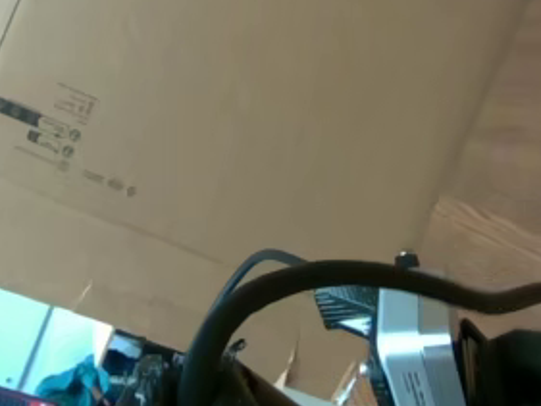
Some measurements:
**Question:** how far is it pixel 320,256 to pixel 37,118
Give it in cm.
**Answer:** 45.3

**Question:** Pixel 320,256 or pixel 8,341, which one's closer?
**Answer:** pixel 320,256

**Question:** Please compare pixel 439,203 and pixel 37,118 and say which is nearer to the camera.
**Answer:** pixel 37,118

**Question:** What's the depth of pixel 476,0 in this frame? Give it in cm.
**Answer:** 93.5

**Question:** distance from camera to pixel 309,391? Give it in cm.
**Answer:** 99.2

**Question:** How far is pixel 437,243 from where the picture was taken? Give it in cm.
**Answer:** 94.5

